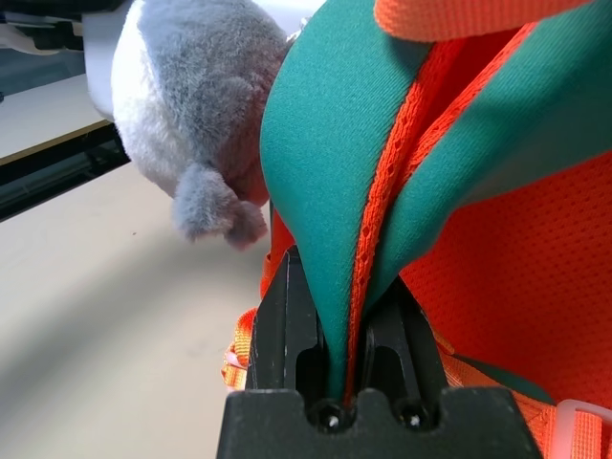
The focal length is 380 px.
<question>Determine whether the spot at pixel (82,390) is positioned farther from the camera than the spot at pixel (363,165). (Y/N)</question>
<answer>Y</answer>
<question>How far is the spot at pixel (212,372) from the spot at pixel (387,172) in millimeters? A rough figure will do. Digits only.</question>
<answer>257</answer>
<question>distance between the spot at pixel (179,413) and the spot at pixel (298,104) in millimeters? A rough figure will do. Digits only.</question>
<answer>250</answer>
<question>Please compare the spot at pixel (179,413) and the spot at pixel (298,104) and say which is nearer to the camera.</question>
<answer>spot at pixel (298,104)</answer>
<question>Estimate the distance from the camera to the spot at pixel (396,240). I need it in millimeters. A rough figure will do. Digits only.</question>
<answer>79</answer>
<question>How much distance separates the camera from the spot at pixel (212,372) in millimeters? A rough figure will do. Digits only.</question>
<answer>286</answer>
